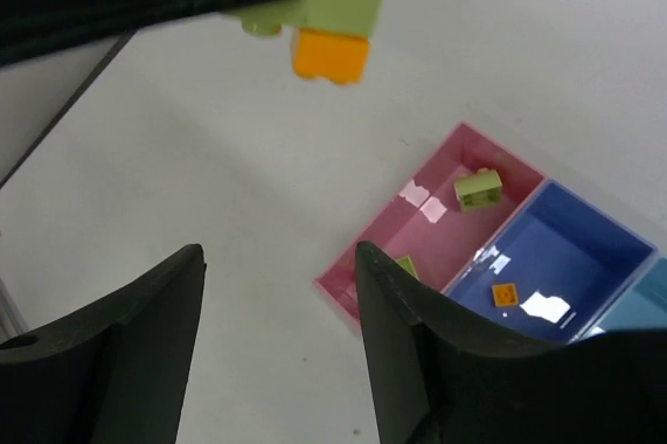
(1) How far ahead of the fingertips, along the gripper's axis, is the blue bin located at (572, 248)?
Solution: ~11.0 cm
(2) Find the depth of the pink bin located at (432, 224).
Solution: ~39.5 cm
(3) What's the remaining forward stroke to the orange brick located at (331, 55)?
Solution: ~1.0 cm
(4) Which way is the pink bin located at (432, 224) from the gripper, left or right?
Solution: right
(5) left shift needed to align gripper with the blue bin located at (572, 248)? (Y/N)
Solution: N
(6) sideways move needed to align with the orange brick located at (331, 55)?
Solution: right by 1.3 cm
